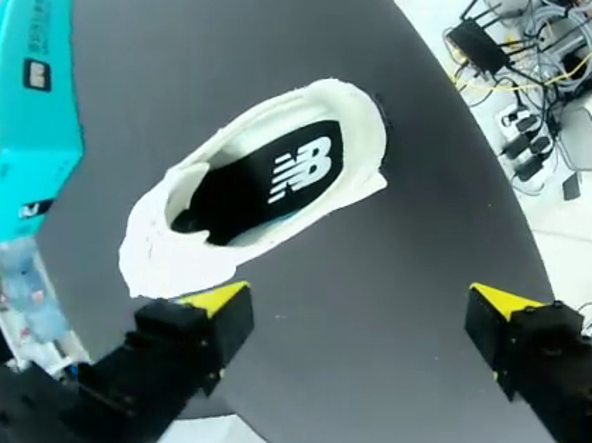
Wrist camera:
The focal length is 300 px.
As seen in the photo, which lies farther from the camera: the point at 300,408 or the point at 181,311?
the point at 300,408

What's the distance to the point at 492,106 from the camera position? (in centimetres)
72.9cm

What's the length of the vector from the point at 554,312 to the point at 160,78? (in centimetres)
37.2cm

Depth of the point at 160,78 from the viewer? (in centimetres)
28.3cm

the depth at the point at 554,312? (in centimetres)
6.1cm

